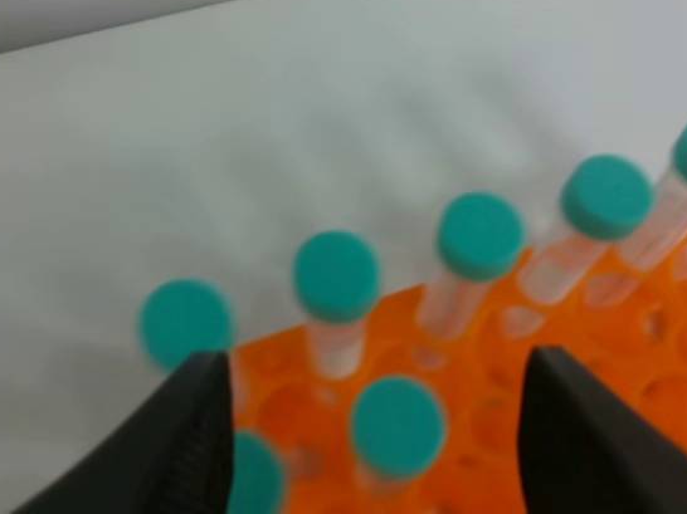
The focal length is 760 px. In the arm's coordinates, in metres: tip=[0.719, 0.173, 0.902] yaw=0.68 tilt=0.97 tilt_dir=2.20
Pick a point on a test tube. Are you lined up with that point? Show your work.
Test tube: pixel (335, 280)
Where the gripper would land if lowered straight down: (361, 465)
Gap right in the image: about -0.006 m
Gap up in the image: about 0.041 m
Image right, in the arm's axes = (cos(yaw), sin(yaw)) = (cos(0.68), sin(0.68)) = (0.778, 0.629)
Image up, in the arm's axes = (-sin(yaw), cos(yaw)) = (-0.629, 0.778)
Move = gap right * image right + gap up * image up = -0.006 * (0.778, 0.629) + 0.041 * (-0.629, 0.778) = (-0.030, 0.028) m
Target = tip + move = (0.719, 0.173) + (-0.030, 0.028) = (0.689, 0.201) m
Length of the move = sqrt((-0.030)^2 + 0.028^2) = 0.041 m
Lined up (within 0.02 m)? 0.041 >= 0.02, so no
